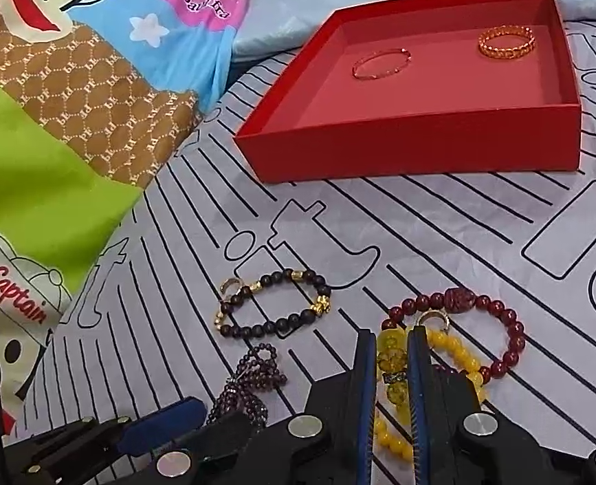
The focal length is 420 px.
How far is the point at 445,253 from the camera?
22.6cm

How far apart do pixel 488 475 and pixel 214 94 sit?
1.788ft

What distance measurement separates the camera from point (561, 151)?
0.211 meters

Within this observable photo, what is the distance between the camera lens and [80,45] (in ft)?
1.494

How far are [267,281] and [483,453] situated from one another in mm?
212

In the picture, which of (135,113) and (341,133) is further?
(135,113)

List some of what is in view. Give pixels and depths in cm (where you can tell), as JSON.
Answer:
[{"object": "shallow red cardboard box", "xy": [412, 162], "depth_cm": 26.6}, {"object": "thin gold band", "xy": [382, 62]}, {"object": "dark red bead bracelet", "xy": [501, 327]}, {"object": "wider gold chain-pattern ring", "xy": [506, 41]}]

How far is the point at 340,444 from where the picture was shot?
7.5 cm

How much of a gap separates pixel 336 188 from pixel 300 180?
0.118 ft

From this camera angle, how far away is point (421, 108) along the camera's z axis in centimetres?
32.3

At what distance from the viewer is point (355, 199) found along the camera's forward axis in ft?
0.934

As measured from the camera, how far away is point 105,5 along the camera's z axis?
0.487 metres

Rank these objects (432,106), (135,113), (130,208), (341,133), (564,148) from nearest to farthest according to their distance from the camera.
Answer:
1. (564,148)
2. (341,133)
3. (432,106)
4. (130,208)
5. (135,113)

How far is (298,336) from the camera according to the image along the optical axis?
0.237 m

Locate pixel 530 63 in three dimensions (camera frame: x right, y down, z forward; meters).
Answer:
(0.195, -0.159, 0.307)

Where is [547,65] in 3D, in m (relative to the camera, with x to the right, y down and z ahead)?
(0.206, -0.154, 0.296)

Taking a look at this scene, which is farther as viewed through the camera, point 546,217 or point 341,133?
point 341,133

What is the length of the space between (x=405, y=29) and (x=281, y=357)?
0.367m
